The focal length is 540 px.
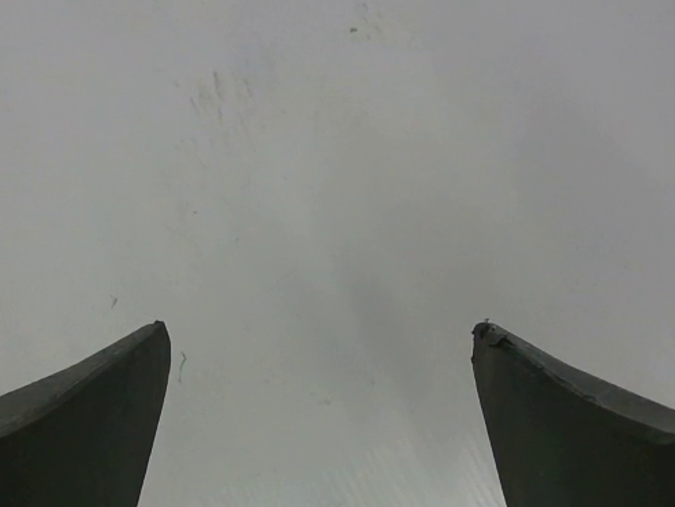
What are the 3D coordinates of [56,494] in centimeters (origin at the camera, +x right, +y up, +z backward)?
(-4.6, -4.0, -8.5)

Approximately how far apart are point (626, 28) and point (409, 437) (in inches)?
10.84

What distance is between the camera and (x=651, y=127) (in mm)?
307

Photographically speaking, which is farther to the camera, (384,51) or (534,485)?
(384,51)

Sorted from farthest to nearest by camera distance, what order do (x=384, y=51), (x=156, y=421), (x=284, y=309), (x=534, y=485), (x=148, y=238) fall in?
(x=384, y=51)
(x=148, y=238)
(x=284, y=309)
(x=156, y=421)
(x=534, y=485)

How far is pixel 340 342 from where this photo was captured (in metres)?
0.287

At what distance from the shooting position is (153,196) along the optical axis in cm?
32.8

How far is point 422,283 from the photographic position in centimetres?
29.3

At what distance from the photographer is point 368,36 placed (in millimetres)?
347

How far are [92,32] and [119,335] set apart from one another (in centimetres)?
22.0

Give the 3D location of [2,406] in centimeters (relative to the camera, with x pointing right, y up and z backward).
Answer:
(-5.5, -2.5, -8.5)

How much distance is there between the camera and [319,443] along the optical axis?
0.272 metres

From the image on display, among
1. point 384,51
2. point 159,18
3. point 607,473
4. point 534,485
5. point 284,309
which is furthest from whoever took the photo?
point 159,18

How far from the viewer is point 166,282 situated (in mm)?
309

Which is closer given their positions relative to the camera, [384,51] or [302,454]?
[302,454]

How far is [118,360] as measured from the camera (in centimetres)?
11.1

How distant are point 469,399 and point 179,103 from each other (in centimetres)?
25.4

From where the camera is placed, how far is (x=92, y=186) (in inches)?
13.17

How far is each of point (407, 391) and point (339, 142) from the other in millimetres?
151

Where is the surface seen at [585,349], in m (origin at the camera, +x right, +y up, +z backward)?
(0.127, -0.049, -0.273)

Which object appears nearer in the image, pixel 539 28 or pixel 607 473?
pixel 607 473

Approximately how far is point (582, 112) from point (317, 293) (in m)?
0.186

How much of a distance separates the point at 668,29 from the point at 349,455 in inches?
12.23
